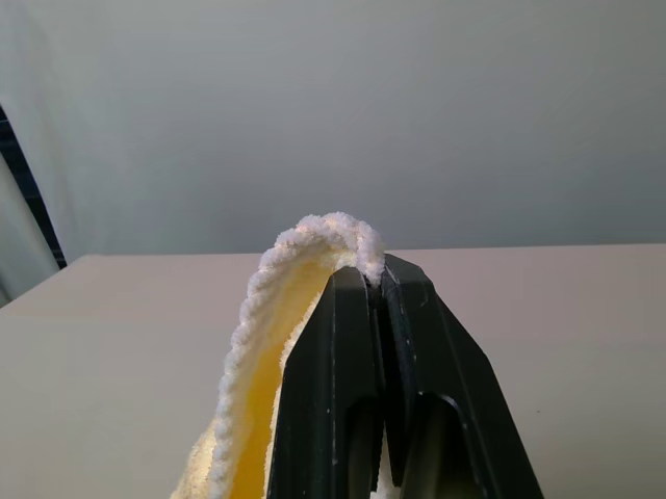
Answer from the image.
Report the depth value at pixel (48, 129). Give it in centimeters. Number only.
95.8
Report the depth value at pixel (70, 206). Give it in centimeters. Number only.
104.9
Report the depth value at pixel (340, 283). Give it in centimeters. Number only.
8.1
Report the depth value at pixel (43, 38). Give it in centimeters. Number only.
86.2
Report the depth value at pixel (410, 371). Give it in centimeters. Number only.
6.2
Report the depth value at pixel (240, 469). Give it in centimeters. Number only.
10.8
